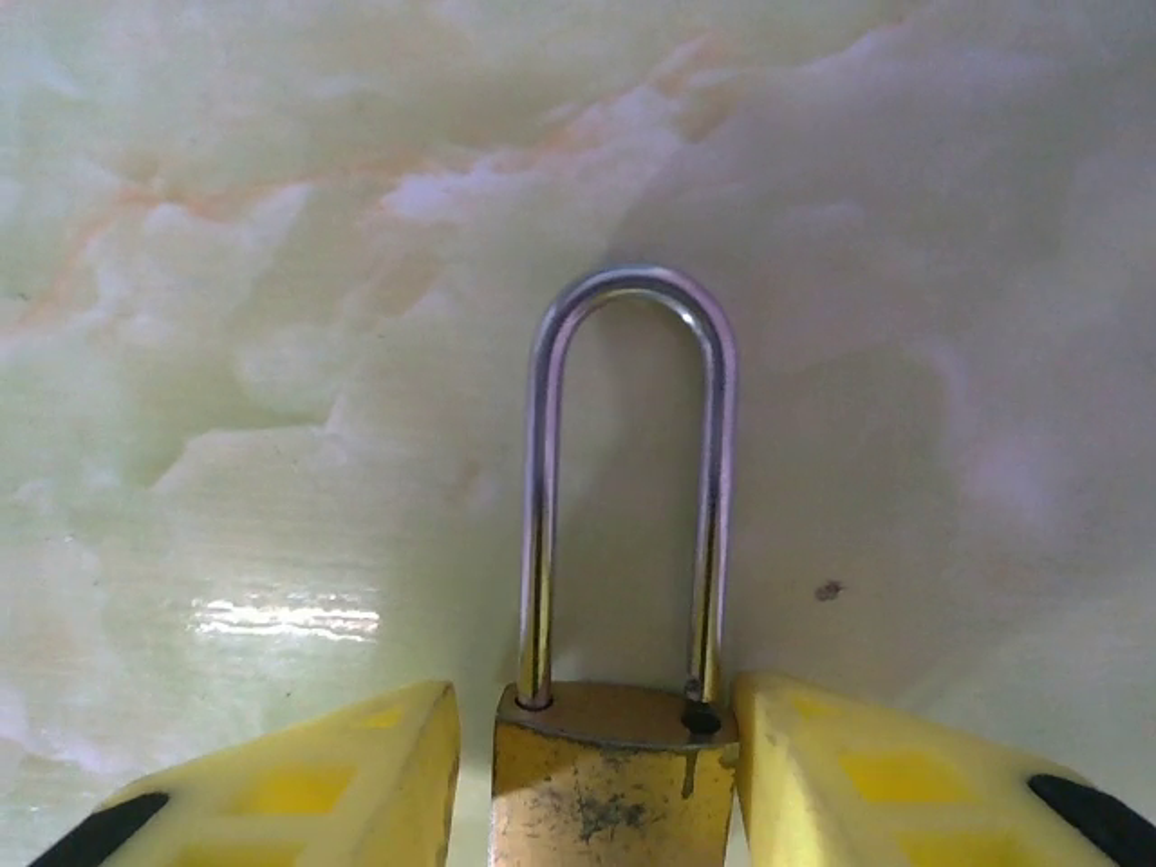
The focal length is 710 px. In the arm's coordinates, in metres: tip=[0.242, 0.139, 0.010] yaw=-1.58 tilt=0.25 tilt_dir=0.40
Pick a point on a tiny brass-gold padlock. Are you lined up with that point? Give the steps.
Tiny brass-gold padlock: at (613, 799)
Spot straight below the gripper: (596, 710)
Offset right in the image ≈ 0.003 m
Offset up in the image ≈ -0.005 m
Image right, in the arm's axes = (cos(yaw), sin(yaw)) = (cos(-1.58), sin(-1.58)) = (-0.009, -1.000)
Image up, in the arm's axes = (-sin(yaw), cos(yaw)) = (1.000, -0.009)
Move = offset right * image right + offset up * image up = 0.003 * (-0.009, -1.000) + (-0.005) * (1.000, -0.009) = (-0.005, -0.003) m
New position = tip + move = (0.242, 0.139) + (-0.005, -0.003) = (0.237, 0.136) m
Distance to move = sqrt((-0.005)^2 + (-0.003)^2) = 0.006 m
Lined up (within 0.02 m)? 0.006 < 0.02, so yes
